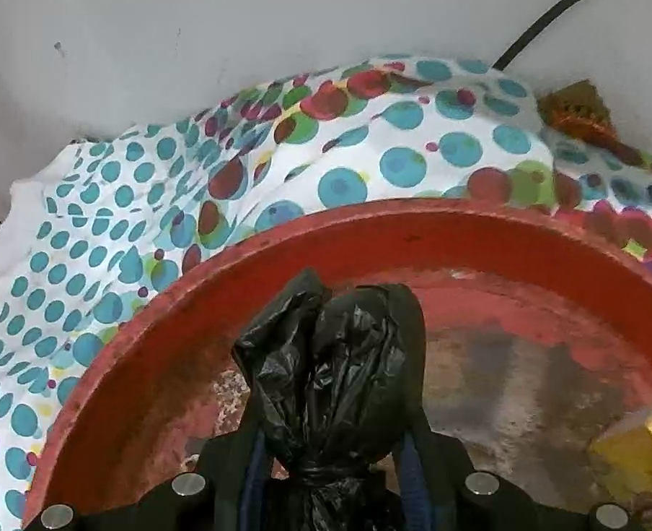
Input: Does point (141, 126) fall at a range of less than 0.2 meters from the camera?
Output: no
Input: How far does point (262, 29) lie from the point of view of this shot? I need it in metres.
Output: Around 0.321 meters.
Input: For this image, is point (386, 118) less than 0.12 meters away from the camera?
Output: no
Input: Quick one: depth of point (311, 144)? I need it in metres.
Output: Roughly 0.244 meters.
